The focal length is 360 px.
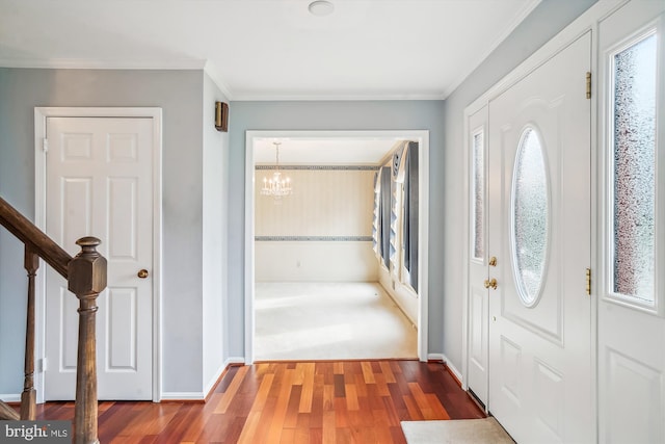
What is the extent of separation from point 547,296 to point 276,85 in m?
2.58

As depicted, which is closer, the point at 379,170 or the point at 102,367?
the point at 102,367

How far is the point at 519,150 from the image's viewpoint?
2070 mm

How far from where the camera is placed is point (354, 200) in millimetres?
7629

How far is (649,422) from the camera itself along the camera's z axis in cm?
125

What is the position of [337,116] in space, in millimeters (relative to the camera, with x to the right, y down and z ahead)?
(44, -987, 3355)

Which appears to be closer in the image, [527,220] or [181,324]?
[527,220]

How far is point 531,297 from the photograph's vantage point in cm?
197

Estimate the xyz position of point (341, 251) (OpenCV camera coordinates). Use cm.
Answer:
(19, 62, 764)

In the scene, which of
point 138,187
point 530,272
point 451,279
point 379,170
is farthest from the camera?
point 379,170

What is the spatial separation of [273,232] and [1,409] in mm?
6427

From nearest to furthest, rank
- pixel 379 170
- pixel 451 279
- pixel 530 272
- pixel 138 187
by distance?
pixel 530 272 → pixel 138 187 → pixel 451 279 → pixel 379 170

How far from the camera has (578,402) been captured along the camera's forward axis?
1.60 metres

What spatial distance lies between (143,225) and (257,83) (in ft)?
4.89

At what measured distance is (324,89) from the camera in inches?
127

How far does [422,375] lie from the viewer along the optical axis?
309cm

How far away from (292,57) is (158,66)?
100 cm

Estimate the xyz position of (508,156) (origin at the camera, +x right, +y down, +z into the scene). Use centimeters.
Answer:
(108, -40, 219)

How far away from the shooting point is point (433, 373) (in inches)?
123

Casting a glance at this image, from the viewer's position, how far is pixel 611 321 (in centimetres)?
140

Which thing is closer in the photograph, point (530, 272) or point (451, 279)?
point (530, 272)

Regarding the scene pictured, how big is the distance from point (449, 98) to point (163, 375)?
10.9ft

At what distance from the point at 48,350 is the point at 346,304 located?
12.6 feet
